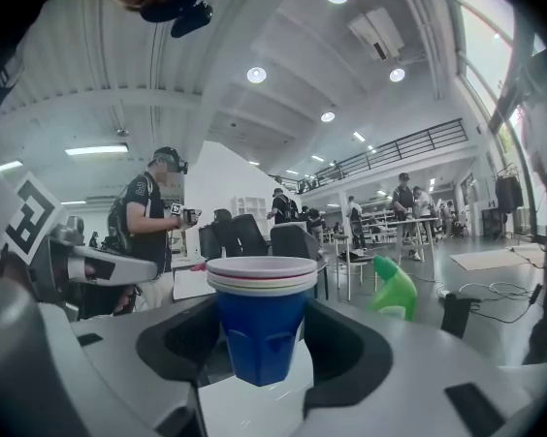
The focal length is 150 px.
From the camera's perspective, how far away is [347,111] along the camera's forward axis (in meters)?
4.719

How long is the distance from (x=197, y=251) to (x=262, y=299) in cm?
242.9

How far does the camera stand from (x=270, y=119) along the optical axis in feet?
18.479

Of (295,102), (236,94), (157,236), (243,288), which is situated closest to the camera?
(243,288)

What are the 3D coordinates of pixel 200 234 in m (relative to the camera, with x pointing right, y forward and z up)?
(-1.359, 2.499, -0.282)

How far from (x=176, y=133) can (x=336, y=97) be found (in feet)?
18.474

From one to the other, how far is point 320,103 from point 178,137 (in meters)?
5.440

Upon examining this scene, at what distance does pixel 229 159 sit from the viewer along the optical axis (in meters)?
3.904

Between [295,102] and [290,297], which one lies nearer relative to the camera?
[290,297]

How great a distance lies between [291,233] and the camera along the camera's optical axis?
112.7 cm

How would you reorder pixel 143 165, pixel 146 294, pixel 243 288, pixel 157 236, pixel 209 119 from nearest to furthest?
pixel 243 288, pixel 146 294, pixel 157 236, pixel 209 119, pixel 143 165

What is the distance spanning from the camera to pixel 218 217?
6.002 ft

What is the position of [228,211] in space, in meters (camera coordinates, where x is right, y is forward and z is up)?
(-0.587, 1.840, 0.092)

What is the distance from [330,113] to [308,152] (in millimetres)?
2326

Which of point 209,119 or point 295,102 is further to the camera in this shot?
point 295,102

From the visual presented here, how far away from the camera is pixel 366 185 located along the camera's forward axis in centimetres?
489.0

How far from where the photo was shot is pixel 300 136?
6.636m

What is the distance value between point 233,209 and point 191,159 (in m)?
1.605

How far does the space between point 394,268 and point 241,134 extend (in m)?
7.346

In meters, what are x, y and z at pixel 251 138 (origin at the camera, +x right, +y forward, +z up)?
(-1.010, 6.521, 3.901)

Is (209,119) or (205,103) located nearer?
(205,103)

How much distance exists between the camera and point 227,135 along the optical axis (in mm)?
5977

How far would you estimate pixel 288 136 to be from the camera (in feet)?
22.029
